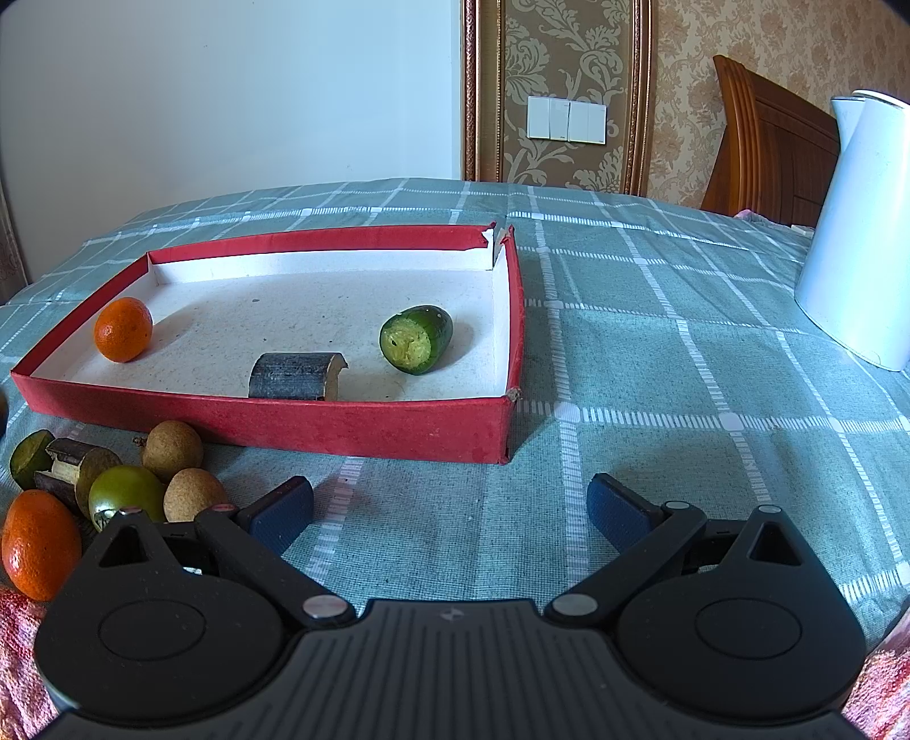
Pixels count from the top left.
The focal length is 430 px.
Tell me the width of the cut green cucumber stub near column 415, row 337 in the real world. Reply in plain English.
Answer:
The cut green cucumber stub near column 415, row 337 has a width of 30 mm.
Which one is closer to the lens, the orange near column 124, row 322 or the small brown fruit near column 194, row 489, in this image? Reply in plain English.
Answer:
Checking the orange near column 124, row 322 against the small brown fruit near column 194, row 489, the one with less depth is the small brown fruit.
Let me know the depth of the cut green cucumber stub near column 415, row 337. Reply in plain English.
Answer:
The camera is separated from the cut green cucumber stub near column 415, row 337 by 200 mm.
